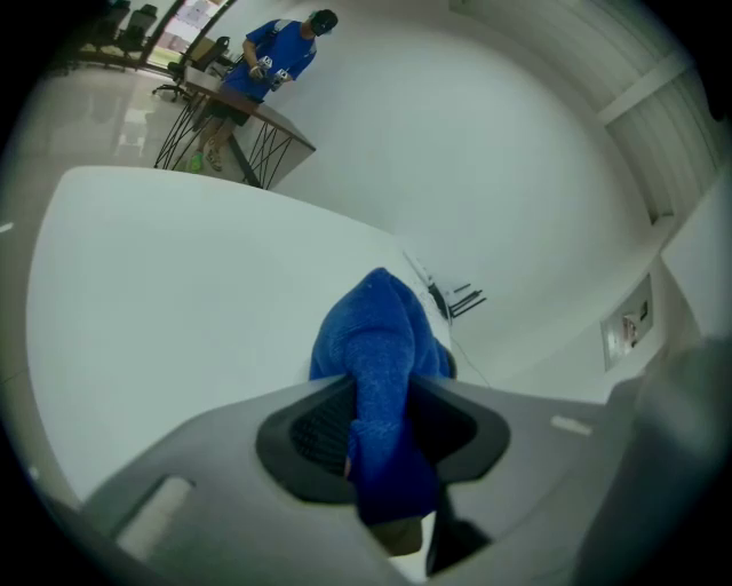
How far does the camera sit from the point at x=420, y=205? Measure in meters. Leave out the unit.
0.935
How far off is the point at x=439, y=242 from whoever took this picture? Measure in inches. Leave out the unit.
37.6
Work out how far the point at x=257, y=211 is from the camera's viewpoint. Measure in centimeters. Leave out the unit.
22.3
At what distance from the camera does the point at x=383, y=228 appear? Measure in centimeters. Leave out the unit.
104.1
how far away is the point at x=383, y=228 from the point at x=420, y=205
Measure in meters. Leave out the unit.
0.261
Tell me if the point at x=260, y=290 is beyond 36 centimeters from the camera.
No.
